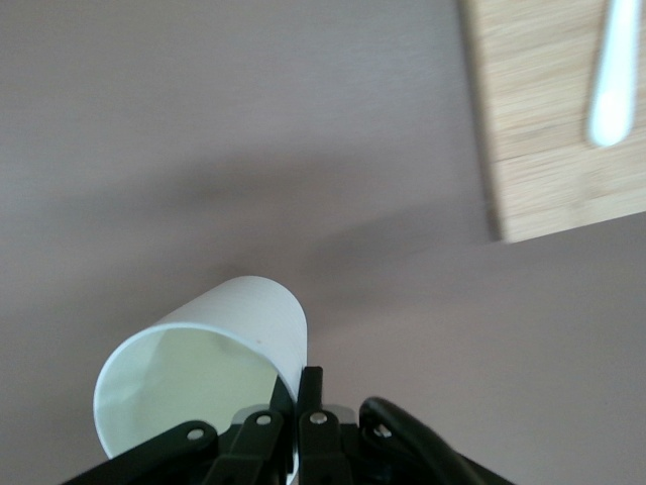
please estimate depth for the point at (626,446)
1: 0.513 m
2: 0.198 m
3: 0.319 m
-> 3
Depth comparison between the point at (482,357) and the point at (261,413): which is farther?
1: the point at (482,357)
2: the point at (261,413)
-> 1
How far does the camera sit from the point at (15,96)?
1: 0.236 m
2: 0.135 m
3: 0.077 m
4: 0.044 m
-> 1
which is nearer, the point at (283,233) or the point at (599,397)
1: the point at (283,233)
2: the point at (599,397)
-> 1
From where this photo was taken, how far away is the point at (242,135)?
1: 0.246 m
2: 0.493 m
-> 1
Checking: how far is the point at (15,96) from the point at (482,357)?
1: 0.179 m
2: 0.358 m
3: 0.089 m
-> 2
